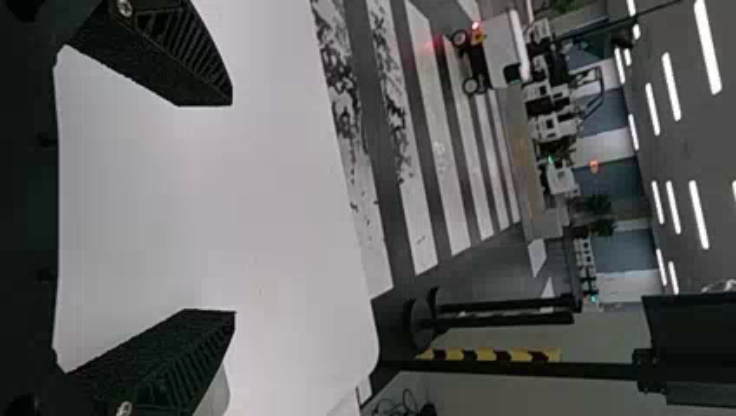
- What's the distance to point (x=552, y=175) from the camera position (feet)? Number only.
= 27.3
- Point (x=431, y=221) and point (x=493, y=394): which one is nearer to the camera?
= point (x=493, y=394)
- What depth would a depth sensor at the camera report for point (x=514, y=23) (feet)? Number only.
= 13.2
- How much is the distance from point (x=514, y=23) to point (x=552, y=175) (feet)? Number only.
= 16.8
- How much distance lies between point (x=554, y=276) and point (x=431, y=221), point to point (feet)? Number only.
= 22.5
- How far off is point (x=594, y=21) from whoever took this picture (feet)? Number only.
= 42.3
- What depth does the camera see point (x=469, y=231) at (feet)? Number only.
= 12.0
- How far does point (x=554, y=276) lie from the point of view of this shot (feet)? Number only.
= 27.8
